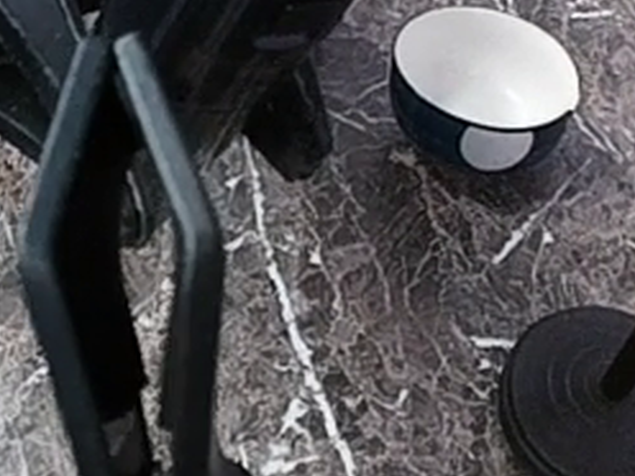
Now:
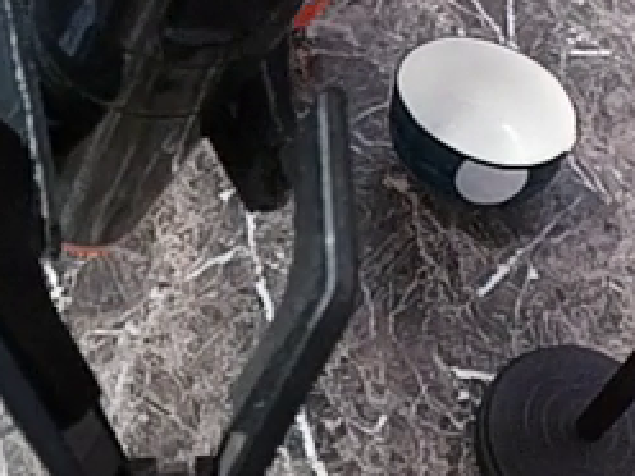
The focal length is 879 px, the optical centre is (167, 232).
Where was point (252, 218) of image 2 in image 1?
[260, 203]
